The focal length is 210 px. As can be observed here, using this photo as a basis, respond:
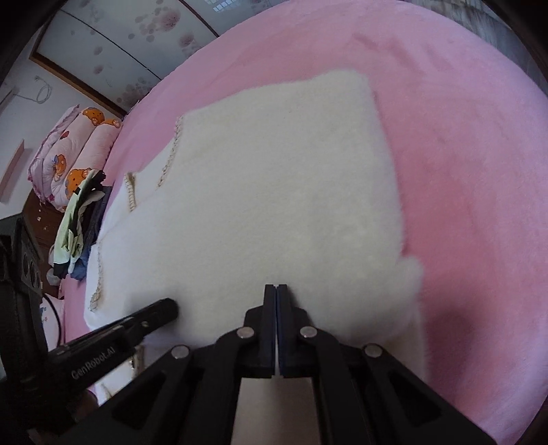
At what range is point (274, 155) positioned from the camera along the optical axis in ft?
0.491

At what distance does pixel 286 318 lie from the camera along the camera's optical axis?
9.1 centimetres

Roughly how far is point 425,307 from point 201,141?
248 mm

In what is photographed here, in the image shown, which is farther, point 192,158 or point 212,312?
point 192,158

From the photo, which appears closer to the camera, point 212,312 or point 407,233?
point 407,233

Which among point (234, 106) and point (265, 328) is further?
point (234, 106)

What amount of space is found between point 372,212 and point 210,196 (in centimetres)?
12.8

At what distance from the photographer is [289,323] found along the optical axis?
8.8 centimetres

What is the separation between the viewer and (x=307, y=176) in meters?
0.132

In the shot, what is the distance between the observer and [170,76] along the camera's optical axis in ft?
2.618

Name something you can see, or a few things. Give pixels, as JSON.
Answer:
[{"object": "pink bed", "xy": [462, 170]}]

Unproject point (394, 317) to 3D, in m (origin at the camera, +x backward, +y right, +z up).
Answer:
(-0.086, 0.059, -0.041)

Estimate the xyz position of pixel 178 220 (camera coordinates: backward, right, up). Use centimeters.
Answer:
(-18.4, -9.1, 1.4)

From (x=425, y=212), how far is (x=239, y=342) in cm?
11.0

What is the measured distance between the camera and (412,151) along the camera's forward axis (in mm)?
104

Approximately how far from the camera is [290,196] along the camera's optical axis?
0.439ft

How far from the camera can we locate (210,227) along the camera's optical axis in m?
0.161

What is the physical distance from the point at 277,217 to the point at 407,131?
0.109 metres
